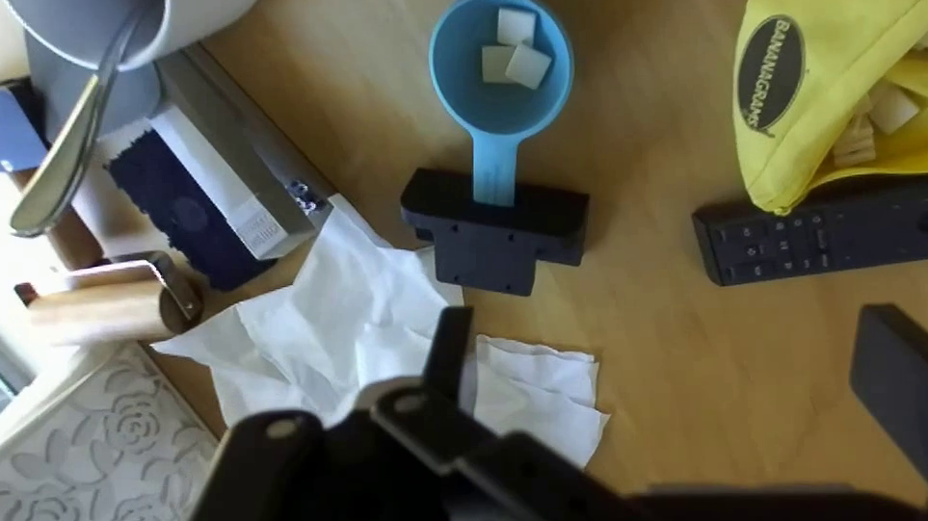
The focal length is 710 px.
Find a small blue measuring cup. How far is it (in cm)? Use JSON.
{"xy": [500, 111], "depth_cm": 35.6}
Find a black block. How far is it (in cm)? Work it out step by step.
Location: (494, 239)
Opposite edges: (405, 220), (583, 250)
Size in the image = sqrt((583 - 405)^2 + (250 - 220)^2) = 181 px
Real size ≈ 9.6 cm
Distance from the camera = focal length * real size / size in the image = 710 * 9.6 / 181 = 37.7 cm
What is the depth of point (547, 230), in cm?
36.2
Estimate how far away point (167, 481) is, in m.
0.519
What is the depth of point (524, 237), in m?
0.364
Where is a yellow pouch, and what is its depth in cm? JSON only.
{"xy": [840, 18], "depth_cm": 29.3}
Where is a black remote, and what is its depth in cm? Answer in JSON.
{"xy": [888, 221], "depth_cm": 34.7}
